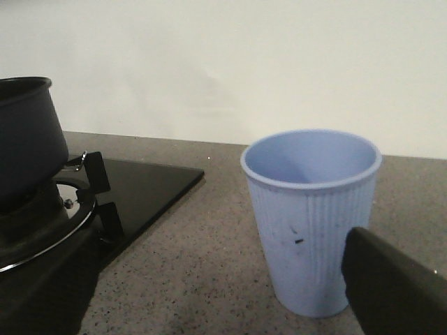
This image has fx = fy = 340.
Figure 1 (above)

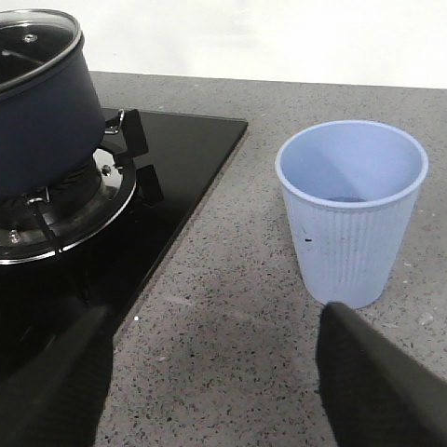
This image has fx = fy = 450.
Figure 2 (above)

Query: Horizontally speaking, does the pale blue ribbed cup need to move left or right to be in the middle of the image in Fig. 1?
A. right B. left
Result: B. left
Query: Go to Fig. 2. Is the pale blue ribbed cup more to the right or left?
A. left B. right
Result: B. right
